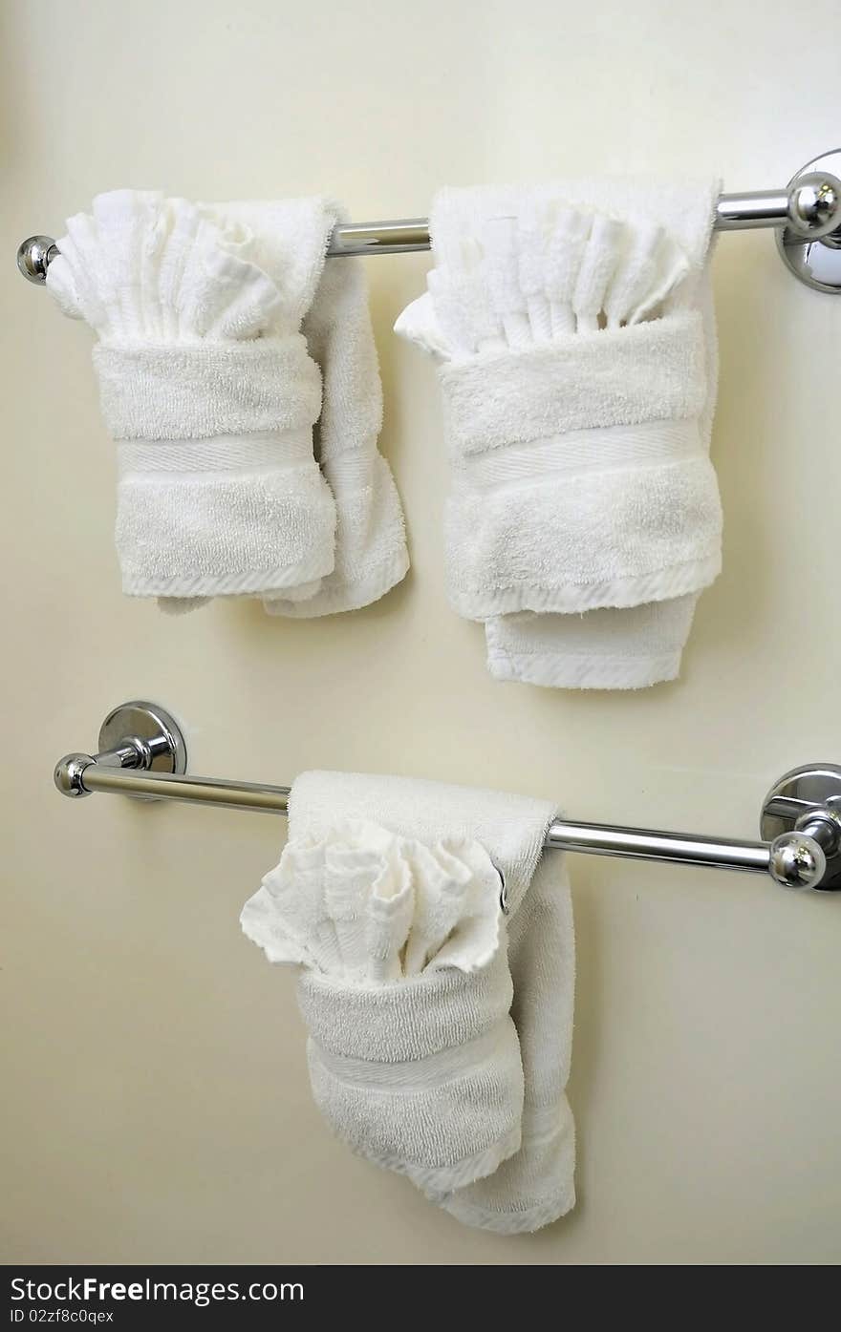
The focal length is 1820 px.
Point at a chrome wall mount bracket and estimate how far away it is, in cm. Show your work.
Position in the image: (128, 748)
Edge pixels: (54, 778), (180, 728)
Apparent size = √((180 - 54)² + (778 - 728)²) = 136 px
Physical size ≈ 9.6 cm
Depth = focal length · physical size / apparent size = 1820 · 9.6 / 136 = 128.5 cm
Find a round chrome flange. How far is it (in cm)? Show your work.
Position in the image: (148, 732)
Edge pixels: (108, 714), (185, 755)
Apparent size = √((185 - 108)² + (755 - 714)²) = 87 px
Physical size ≈ 6.2 cm
Depth = focal length · physical size / apparent size = 1820 · 6.2 / 87 = 129.7 cm
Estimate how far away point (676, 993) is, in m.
1.16
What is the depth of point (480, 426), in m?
1.00
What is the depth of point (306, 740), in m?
1.25
